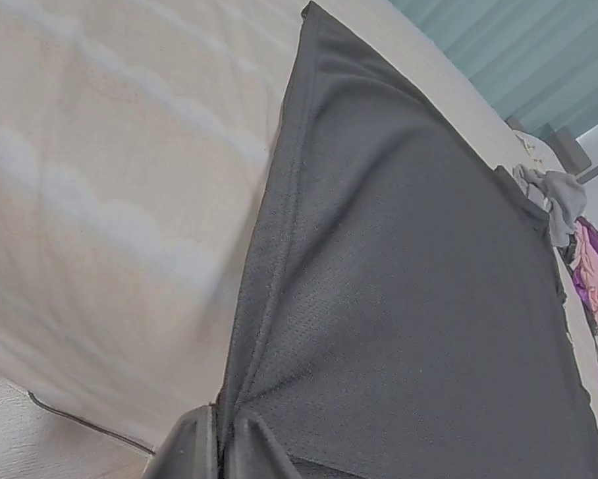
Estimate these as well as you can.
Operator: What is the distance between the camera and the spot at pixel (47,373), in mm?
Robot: Estimated at 181 mm.
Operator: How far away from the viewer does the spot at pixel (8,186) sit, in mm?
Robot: Around 98 mm.
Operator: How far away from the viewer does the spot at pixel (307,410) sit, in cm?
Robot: Somewhere near 13.8 cm.
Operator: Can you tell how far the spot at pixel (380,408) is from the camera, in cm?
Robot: The spot at pixel (380,408) sits about 16.6 cm away.
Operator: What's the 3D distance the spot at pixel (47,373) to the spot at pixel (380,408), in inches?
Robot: approx 8.2 in
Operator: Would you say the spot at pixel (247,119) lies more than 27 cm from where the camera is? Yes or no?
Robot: no
